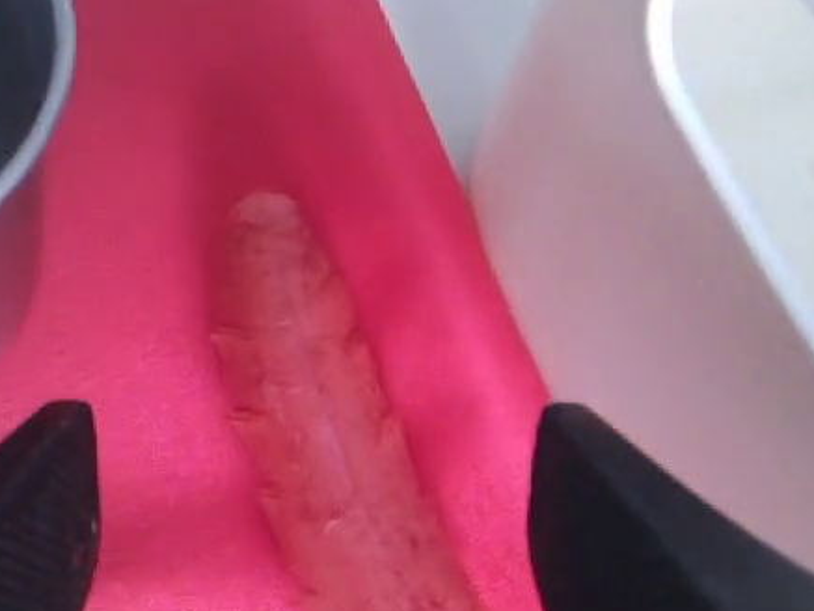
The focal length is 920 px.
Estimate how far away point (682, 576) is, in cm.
7.8
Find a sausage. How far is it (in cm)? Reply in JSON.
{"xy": [334, 511], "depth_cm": 16.2}
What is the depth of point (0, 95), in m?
0.160
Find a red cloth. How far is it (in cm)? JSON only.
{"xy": [187, 27], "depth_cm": 21.5}
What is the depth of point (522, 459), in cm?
17.7
